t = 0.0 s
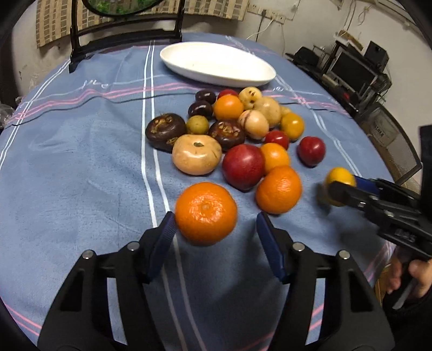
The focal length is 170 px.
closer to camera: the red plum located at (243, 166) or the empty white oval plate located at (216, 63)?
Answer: the red plum
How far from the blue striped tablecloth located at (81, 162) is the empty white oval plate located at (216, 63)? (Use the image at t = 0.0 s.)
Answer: 34.2 cm
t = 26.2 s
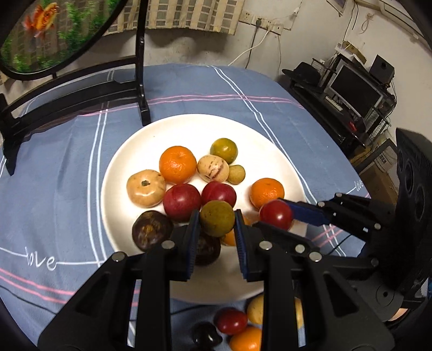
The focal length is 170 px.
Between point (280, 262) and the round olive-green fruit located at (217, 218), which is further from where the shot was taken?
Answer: the round olive-green fruit located at (217, 218)
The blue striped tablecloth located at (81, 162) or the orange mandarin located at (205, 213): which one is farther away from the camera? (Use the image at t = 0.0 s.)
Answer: the blue striped tablecloth
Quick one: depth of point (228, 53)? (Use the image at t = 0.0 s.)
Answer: 36.8 cm
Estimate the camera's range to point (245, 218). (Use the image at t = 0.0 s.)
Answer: 13.8 cm
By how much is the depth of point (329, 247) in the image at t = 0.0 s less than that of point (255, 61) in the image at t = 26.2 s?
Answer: 79.1 cm
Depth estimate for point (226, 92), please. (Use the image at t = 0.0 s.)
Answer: 21.7 cm
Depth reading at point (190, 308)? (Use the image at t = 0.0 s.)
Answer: 8.8 cm
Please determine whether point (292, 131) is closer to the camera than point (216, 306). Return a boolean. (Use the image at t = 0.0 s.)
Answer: false
